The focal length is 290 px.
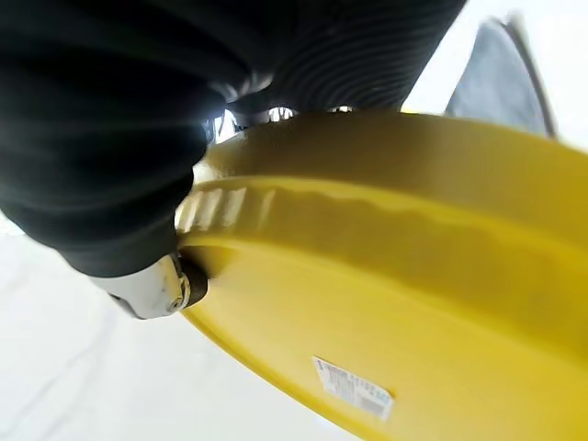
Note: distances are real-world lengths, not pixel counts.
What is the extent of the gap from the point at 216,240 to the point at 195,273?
0.04 metres

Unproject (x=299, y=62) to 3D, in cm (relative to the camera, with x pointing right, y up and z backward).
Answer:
(0.4, 4.0, -6.7)

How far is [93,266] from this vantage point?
6.7 cm

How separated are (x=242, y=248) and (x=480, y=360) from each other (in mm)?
68

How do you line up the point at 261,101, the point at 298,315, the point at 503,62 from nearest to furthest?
1. the point at 261,101
2. the point at 298,315
3. the point at 503,62

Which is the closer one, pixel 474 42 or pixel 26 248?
pixel 474 42

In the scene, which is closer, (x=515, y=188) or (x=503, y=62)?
(x=515, y=188)

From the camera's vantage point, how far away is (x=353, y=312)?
3.63 inches

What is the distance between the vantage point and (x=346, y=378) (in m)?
0.14

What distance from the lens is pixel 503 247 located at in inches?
2.07

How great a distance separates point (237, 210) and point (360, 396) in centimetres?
12.5

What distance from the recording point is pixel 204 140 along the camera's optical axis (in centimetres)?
6.1

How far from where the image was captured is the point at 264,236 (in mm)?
67

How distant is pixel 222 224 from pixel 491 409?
0.366 ft

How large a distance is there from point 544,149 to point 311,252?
51 mm

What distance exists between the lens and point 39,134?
0.04 m

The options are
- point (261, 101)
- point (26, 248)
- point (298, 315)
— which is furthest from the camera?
point (26, 248)

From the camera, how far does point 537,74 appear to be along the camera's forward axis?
0.22 m

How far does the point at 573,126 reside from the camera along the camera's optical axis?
194mm

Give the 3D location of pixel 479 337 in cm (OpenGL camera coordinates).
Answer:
(4.3, -2.2, -6.4)

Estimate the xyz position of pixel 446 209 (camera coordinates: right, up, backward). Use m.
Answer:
(0.031, 0.005, -0.054)

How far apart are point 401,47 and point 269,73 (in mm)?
29

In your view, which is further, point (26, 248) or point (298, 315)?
point (26, 248)
